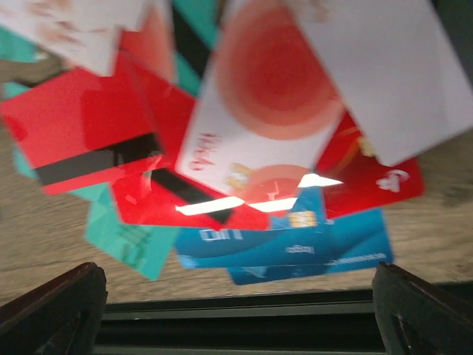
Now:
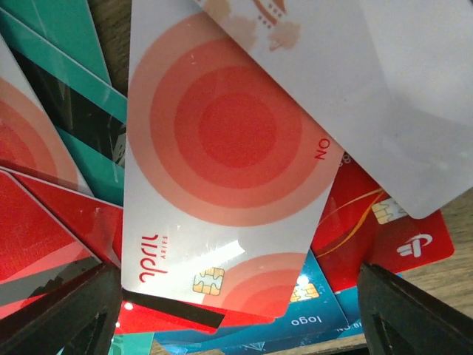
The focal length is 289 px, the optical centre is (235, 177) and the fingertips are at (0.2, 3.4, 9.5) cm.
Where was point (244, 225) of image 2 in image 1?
[272, 138]
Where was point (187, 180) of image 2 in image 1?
[244, 97]
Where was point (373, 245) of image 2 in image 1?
[358, 174]
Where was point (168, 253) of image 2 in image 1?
[218, 149]
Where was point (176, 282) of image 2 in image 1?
[214, 174]
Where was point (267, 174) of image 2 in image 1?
[296, 104]
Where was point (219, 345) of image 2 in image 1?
[226, 263]
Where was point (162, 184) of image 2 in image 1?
[226, 97]
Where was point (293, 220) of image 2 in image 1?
[306, 140]
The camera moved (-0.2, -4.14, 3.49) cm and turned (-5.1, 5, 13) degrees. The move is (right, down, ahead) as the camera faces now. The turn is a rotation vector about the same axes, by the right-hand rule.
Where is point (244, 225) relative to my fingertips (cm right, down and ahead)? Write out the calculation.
In image 1: (272, 138)
Lens distortion: small
With the camera's turn undone = (272, 138) rotated by (5.1, -5, -13) degrees = (234, 107)
Shift in y = 107 - 225 = -118 px
Pixels from centre = 107 - 177 = -70 px
Depth = (focal length × move down - pixels from centre × move ahead) / shift = (289 × (-4.14) - (-70) × 3.49) / (-118) = (-1196.46 - (-244.3)) / (-118) = -952.16 / (-118) = 8.1 cm
Right of the camera = (x - centre x) × depth / focal length = (244 - 235) × 8.1 / 289 = 0.3 cm
Down from the camera = (y - centre y) × depth / focal length = (225 - 177) × 8.1 / 289 = 1.3 cm
Offset = (right, down, depth) - fingertips = (0.3, 1.3, 8.1) - (0.2, 3.4, 9.5) = (0.1, -2.1, -1.4) cm
Between the fingers? no
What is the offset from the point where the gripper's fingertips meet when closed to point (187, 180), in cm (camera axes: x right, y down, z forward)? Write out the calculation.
In image 1: (244, 97)
Lens distortion: small
With the camera's turn undone = (244, 97) rotated by (5.1, -5, -13) degrees = (197, 71)
Shift in y = 71 - 180 = -109 px
Pixels from centre = 71 - 177 = -106 px
Depth = (focal length × move down - pixels from centre × move ahead) / shift = (289 × (-4.14) - (-106) × 3.49) / (-109) = (-1196.46 - (-369.94)) / (-109) = -826.52 / (-109) = 7.6 cm
Right of the camera = (x - centre x) × depth / focal length = (187 - 235) × 7.6 / 289 = -1.3 cm
Down from the camera = (y - centre y) × depth / focal length = (180 - 177) × 7.6 / 289 = 0.1 cm
Offset = (right, down, depth) - fingertips = (-1.3, 0.1, 7.6) - (0.2, 3.4, 9.5) = (-1.5, -3.3, -1.9) cm
Between the fingers? no
